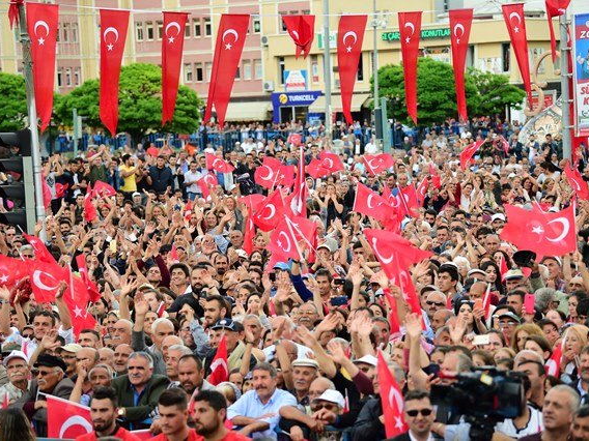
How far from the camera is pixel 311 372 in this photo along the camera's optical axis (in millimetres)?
11539

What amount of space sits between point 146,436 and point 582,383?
3.33 meters

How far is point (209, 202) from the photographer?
89.0ft

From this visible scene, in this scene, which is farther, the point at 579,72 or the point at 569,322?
the point at 579,72

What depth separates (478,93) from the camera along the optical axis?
65256mm

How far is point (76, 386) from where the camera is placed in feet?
40.3

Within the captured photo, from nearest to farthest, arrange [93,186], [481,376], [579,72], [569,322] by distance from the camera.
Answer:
[481,376] → [569,322] → [579,72] → [93,186]

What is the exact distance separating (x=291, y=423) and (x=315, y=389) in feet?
1.05

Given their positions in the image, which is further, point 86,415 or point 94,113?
point 94,113

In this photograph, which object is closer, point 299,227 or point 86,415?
point 86,415

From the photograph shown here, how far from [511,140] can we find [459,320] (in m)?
33.6

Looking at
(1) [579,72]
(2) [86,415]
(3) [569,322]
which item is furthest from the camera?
(1) [579,72]

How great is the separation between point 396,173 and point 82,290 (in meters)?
15.3

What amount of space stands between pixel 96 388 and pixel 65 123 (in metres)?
62.2

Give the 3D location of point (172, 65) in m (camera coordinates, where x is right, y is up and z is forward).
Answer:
(-2.19, 2.78, 26.15)

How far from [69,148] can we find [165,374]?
5361 cm

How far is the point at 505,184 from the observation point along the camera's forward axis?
27.3m

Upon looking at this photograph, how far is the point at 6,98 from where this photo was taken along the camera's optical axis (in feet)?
241

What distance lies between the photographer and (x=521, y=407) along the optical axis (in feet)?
28.5

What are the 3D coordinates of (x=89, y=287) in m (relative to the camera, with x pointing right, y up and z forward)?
(-2.40, -0.78, 17.09)

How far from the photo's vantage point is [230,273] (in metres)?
18.5

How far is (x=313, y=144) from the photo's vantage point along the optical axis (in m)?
41.4

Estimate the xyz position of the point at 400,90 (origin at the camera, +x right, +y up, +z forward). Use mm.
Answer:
(4778, 5850, 65566)
